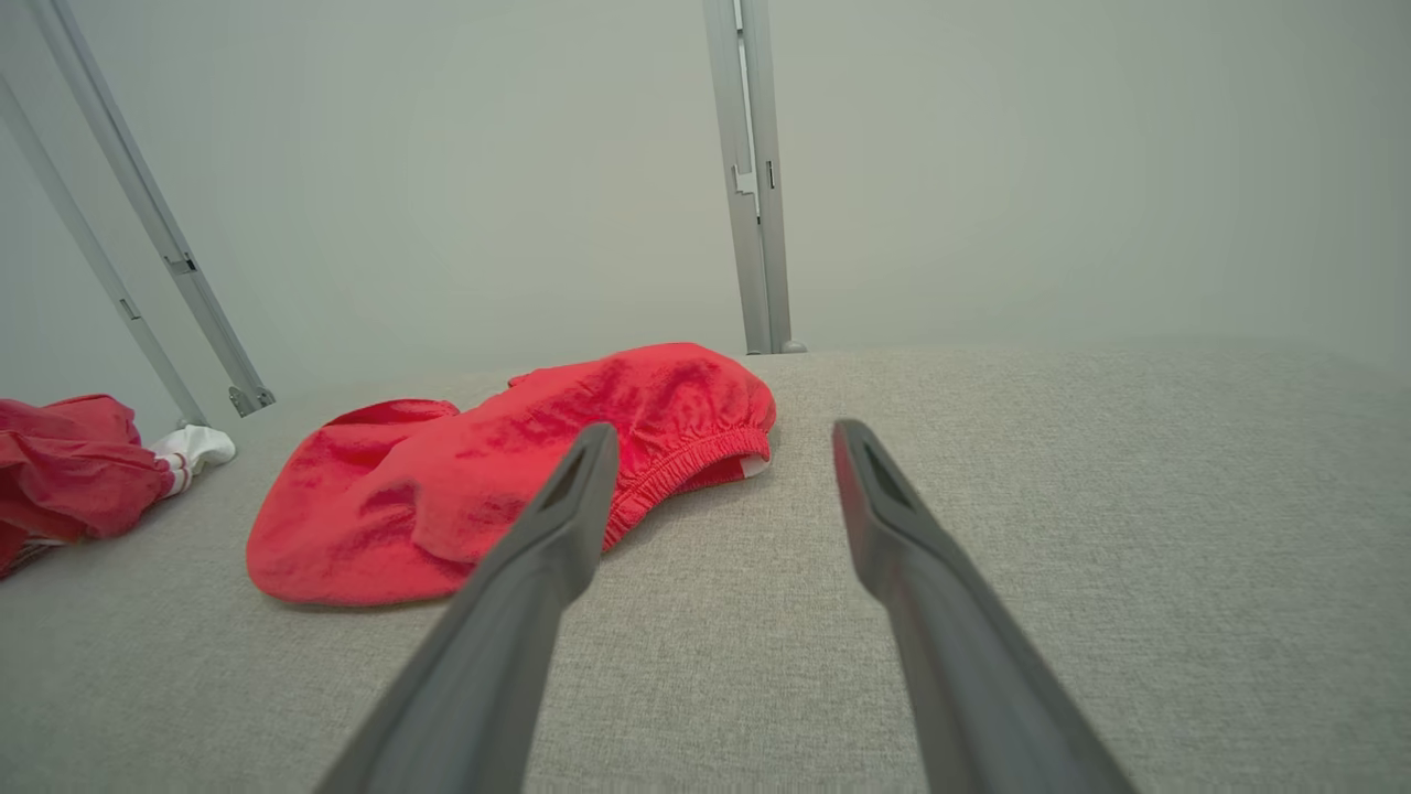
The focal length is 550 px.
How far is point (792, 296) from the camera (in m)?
0.810
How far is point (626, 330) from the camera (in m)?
0.870
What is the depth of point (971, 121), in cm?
66.0
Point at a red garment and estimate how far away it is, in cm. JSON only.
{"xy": [409, 483], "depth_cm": 28.8}
